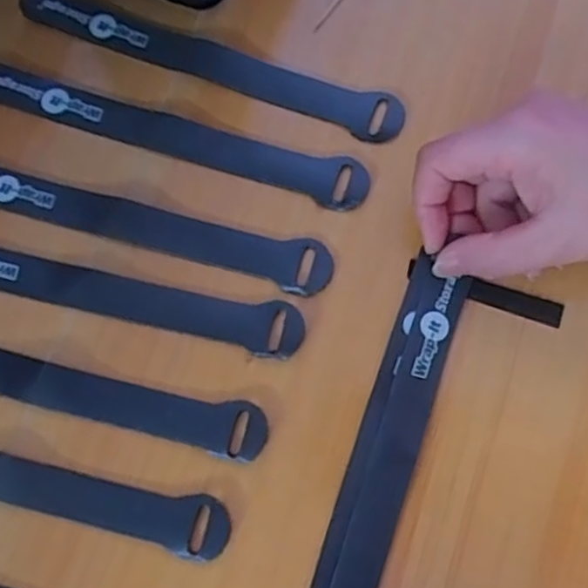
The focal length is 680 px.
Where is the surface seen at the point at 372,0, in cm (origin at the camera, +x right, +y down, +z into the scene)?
(4.0, -15.0, 34.9)

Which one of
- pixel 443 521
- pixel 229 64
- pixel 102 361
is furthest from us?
pixel 229 64

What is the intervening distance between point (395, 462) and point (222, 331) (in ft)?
0.32

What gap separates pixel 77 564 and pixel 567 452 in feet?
0.70

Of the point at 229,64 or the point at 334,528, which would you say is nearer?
the point at 334,528

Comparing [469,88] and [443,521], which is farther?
[469,88]

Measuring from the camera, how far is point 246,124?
0.34 metres

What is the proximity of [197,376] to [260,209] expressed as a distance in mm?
84

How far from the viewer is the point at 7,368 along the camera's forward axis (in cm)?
31.7

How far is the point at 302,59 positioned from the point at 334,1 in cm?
3.5

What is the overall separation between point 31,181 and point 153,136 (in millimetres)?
63

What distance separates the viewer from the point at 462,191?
0.30 metres

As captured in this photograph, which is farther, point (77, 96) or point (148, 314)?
point (77, 96)

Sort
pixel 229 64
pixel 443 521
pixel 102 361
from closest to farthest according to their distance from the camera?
pixel 443 521 < pixel 102 361 < pixel 229 64

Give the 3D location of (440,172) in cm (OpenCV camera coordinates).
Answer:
(6.1, -5.1, 27.9)

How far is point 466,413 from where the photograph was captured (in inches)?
11.47

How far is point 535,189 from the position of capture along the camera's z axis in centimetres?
26.7

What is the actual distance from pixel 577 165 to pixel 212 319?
16.7 cm

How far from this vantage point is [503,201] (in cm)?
29.8

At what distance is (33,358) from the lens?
316 mm

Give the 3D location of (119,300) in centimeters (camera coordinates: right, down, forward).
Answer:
(-8.0, 0.3, 31.9)

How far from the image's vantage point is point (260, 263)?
0.32 m

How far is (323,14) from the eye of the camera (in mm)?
350
